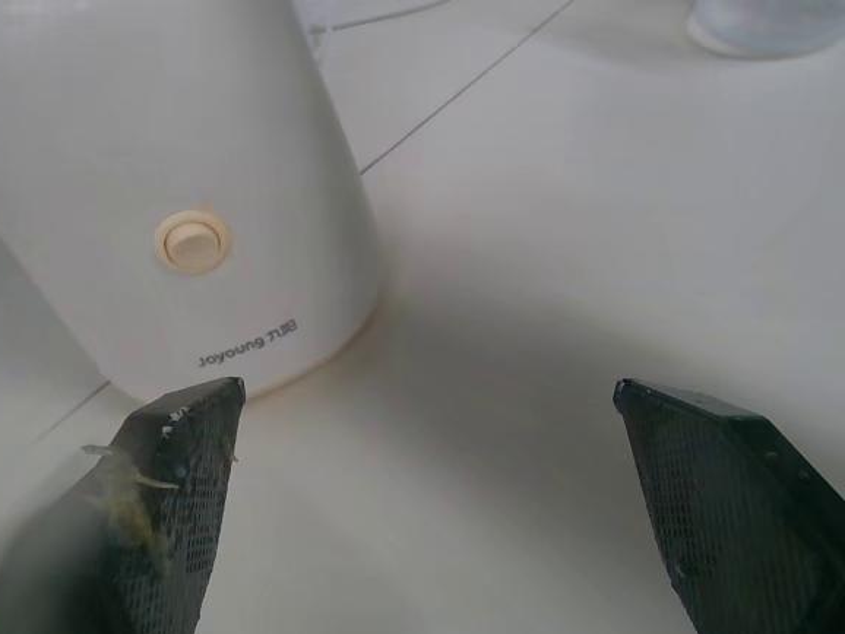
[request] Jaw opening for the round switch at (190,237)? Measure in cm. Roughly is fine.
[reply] Maybe 2 centimetres.
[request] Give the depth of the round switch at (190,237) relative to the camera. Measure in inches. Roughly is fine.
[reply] Its depth is about 7 inches.
